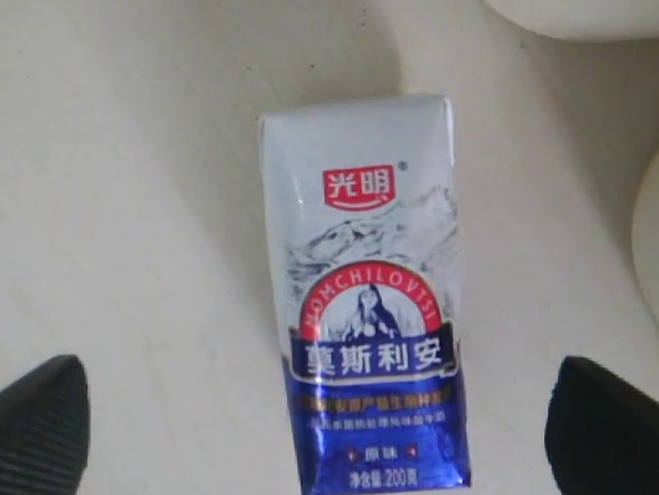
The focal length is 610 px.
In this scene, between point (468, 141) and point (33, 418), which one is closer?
point (33, 418)

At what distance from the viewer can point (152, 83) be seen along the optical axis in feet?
0.630

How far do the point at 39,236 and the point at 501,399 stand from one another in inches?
6.38

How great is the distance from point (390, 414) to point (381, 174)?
5.9cm

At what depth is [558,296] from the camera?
7.94 inches

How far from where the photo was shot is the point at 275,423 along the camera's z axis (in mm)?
212

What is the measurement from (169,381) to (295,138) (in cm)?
10.7

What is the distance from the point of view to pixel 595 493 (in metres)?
0.103

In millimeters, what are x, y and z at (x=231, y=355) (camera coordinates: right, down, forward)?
(-33, 36, 208)

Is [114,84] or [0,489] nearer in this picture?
[0,489]

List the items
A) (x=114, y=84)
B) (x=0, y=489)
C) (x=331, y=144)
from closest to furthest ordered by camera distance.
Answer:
(x=0, y=489)
(x=331, y=144)
(x=114, y=84)

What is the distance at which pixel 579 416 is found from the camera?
0.354 ft

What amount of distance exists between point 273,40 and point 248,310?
0.285ft

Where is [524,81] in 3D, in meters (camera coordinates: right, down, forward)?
(0.060, -0.051, 0.190)

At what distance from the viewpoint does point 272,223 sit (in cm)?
15.0

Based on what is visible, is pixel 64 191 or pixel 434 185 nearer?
pixel 434 185

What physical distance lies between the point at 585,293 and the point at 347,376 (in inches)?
3.72

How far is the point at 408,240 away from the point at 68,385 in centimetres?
7.9

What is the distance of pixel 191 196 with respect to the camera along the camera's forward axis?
0.198 m

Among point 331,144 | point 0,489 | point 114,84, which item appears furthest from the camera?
point 114,84

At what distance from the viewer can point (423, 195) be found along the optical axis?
146 millimetres

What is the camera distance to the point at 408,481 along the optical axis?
0.158 m

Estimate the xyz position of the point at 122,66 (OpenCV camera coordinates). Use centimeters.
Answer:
(-6.4, -5.6, 19.1)
